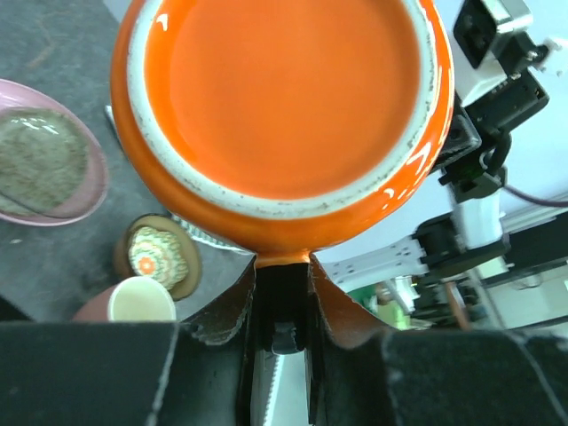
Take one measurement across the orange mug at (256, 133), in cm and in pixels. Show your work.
Physical size ≈ 7.8 cm
Edge pixels: (118, 133), (446, 133)
Size in pixels = 446 − 118 = 328 px
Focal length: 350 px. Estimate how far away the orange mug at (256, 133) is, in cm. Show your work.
Depth = focal length × physical size ÷ size in pixels = 350 × 7.8 ÷ 328 = 8.3 cm
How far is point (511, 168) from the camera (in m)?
0.814
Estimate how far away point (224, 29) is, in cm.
8.2
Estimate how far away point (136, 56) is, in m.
0.081
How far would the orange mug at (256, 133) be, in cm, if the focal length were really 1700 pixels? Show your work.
Depth = focal length × physical size ÷ size in pixels = 1700 × 7.8 ÷ 328 = 40.4 cm
